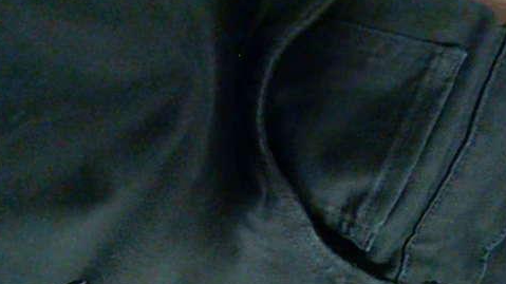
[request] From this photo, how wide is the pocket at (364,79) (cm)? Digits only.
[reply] 6.1
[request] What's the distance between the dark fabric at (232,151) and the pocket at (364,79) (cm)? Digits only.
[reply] 5.9
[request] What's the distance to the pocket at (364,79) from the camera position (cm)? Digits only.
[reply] 12.6
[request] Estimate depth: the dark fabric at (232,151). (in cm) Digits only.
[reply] 14.5
